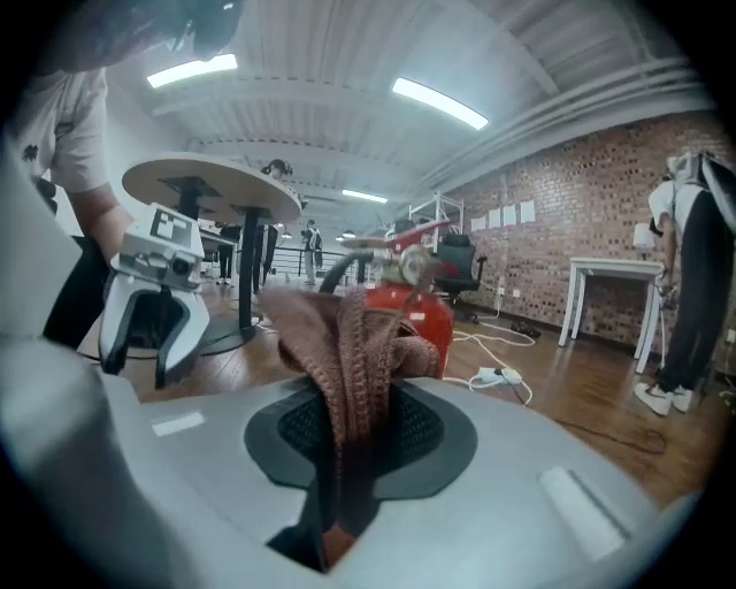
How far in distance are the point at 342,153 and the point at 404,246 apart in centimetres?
384.7

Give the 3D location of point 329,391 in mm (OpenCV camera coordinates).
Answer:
(-19, 51, 80)

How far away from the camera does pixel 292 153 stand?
2.672 m

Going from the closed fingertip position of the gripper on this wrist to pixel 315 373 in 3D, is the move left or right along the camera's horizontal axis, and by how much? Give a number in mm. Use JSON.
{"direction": "left", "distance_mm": 20}

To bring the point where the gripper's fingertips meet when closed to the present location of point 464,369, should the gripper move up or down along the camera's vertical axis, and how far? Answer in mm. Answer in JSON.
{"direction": "down", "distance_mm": 309}

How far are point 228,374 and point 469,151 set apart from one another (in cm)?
341.4

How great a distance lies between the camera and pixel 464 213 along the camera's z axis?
2635 millimetres

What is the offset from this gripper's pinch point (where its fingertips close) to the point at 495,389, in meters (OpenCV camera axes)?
(0.492, 0.325, 0.414)

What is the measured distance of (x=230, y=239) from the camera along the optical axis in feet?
6.522

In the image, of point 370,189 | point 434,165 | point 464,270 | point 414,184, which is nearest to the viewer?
point 464,270

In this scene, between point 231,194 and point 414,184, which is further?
point 414,184

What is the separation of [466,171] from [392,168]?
59.40 inches

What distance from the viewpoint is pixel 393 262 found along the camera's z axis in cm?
15.1

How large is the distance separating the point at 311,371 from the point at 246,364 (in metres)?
0.696

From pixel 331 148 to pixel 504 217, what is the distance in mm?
3216

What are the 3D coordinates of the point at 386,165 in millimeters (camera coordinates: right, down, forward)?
(401, -2621, 3151)

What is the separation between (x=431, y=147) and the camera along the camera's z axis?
7.758 feet

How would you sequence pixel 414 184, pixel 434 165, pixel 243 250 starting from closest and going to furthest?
pixel 243 250, pixel 434 165, pixel 414 184

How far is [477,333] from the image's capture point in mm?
1259

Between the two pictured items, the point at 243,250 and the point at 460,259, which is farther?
the point at 460,259

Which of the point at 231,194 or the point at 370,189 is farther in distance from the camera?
the point at 370,189

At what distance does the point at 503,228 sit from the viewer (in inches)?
75.74

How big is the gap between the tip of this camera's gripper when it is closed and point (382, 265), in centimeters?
9.1

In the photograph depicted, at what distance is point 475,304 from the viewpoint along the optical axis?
237.7cm

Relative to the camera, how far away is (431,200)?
2.629 metres

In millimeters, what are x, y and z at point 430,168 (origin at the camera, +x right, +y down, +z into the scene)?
(1274, -2473, 2978)

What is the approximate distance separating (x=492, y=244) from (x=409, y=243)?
105.20 inches
